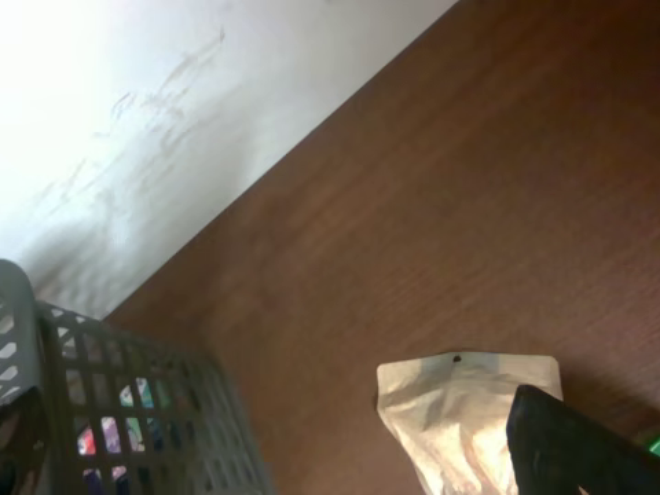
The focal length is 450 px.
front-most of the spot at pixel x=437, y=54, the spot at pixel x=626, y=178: The spot at pixel x=626, y=178.
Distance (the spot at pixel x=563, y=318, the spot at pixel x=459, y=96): 248 millimetres.
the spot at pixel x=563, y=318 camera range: 393 millimetres.
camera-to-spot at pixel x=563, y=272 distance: 403 millimetres.
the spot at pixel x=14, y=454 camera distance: 75 millimetres.
